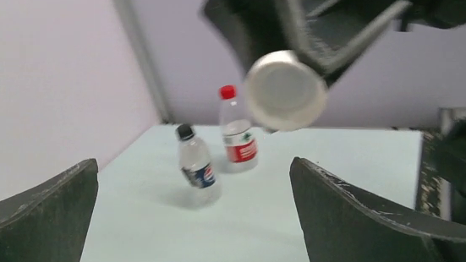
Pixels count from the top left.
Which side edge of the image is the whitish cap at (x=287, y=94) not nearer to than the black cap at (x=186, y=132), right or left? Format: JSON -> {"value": "left"}
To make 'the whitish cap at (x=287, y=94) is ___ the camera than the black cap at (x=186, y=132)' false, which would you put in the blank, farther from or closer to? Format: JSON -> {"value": "farther from"}
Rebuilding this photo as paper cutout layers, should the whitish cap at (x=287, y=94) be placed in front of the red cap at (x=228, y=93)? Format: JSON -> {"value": "yes"}
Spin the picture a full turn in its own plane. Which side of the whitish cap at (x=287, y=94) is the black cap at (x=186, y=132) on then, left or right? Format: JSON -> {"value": "left"}
